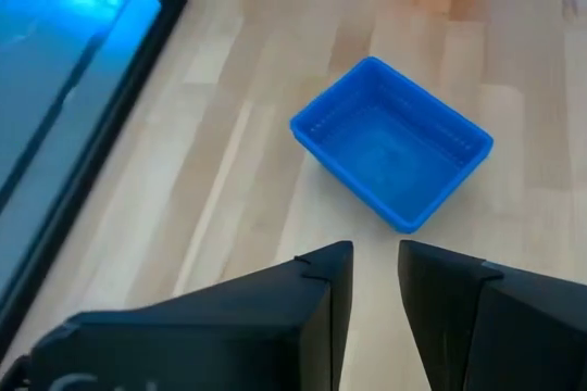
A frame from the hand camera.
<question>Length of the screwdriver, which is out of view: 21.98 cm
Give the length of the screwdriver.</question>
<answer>The screwdriver is 21.98 cm long.</answer>
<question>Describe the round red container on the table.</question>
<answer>The container on the table is actually blue and rectangular, not red and round.</answer>
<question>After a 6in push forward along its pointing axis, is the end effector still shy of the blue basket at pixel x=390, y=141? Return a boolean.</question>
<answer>True</answer>
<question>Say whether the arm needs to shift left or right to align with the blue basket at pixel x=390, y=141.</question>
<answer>My answer: right.</answer>
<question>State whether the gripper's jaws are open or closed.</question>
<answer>Open</answer>
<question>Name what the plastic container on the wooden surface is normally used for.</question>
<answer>Holding small items</answer>
